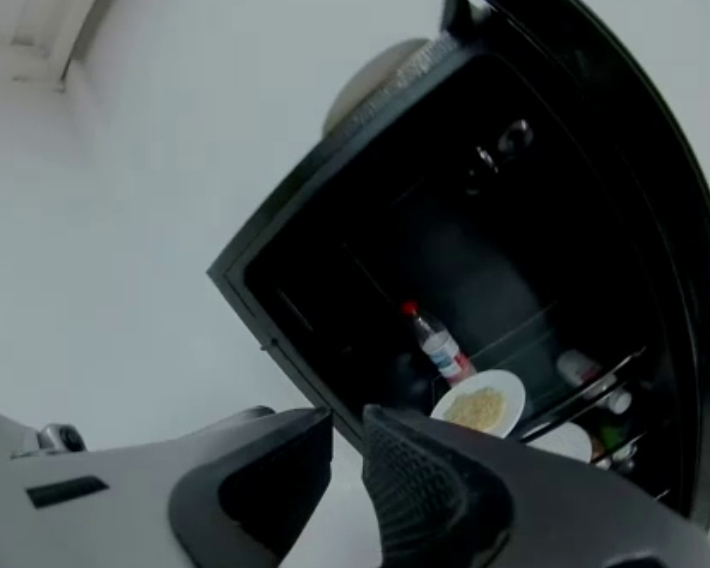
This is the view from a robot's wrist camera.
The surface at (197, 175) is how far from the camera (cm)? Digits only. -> 62.4
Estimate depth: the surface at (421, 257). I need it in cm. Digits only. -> 50.7
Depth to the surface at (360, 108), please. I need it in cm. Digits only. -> 18.7
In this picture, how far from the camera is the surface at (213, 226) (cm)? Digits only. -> 64.4
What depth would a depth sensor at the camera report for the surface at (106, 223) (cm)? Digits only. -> 67.6
